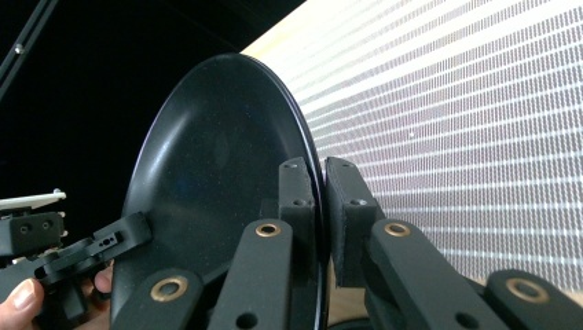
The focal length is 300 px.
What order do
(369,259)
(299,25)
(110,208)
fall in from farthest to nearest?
1. (110,208)
2. (299,25)
3. (369,259)

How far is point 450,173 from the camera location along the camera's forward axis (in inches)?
7.40

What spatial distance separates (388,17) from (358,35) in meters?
0.036

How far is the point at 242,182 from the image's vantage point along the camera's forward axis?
171 mm

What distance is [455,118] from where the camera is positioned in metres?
0.197

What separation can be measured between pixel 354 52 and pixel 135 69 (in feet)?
3.429

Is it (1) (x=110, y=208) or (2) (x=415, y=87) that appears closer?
(2) (x=415, y=87)

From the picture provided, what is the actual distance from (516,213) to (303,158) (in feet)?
0.413

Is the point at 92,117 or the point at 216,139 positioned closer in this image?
the point at 216,139

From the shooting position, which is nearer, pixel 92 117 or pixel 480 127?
pixel 480 127

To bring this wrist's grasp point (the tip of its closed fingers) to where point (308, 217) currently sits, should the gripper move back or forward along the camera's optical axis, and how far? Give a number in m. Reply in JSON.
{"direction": "back", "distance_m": 0.037}

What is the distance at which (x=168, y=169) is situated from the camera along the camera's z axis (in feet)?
0.737

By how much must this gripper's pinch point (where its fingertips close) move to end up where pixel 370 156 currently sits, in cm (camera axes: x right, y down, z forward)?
(5.6, -1.4, 13.1)

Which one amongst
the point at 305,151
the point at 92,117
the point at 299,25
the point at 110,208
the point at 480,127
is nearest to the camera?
the point at 305,151

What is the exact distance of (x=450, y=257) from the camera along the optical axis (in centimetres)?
17.0

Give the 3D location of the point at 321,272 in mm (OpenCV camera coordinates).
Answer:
(9, 31, 85)

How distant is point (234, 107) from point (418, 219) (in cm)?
13.7

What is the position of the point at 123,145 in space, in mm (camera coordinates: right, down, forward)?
(-622, -73, 1102)

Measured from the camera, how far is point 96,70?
1017mm

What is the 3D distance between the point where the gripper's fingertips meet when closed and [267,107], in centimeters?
6.3

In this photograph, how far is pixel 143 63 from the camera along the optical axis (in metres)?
1.118

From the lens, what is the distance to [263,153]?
0.161m

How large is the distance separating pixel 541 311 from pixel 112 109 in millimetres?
1241

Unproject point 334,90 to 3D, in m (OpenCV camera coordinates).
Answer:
(0.046, -0.078, 0.311)

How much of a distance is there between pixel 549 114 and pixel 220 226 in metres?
0.192

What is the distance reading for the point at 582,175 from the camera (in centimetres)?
14.0

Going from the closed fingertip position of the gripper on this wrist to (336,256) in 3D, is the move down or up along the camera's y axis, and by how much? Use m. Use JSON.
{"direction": "down", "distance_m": 0.019}
